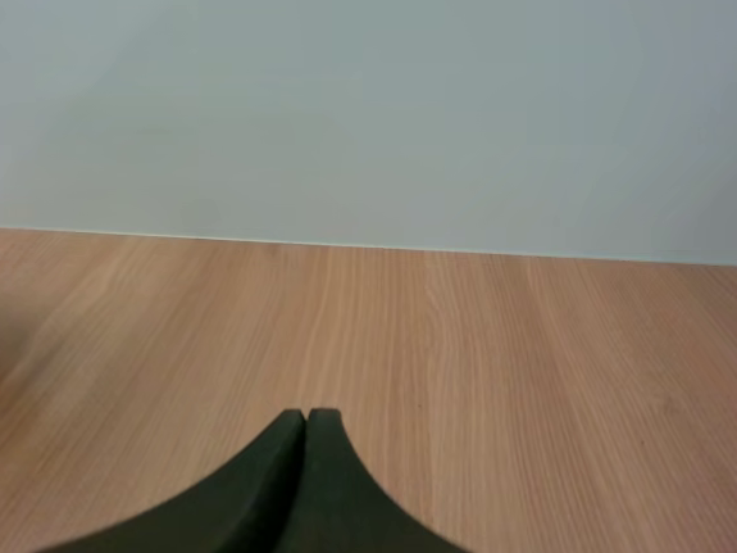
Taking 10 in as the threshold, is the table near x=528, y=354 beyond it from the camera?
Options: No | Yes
Yes
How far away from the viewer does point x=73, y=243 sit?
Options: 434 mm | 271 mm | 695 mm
434 mm
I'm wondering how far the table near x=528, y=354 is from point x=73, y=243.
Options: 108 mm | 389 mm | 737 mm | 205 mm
389 mm
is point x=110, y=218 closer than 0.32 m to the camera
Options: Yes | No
No
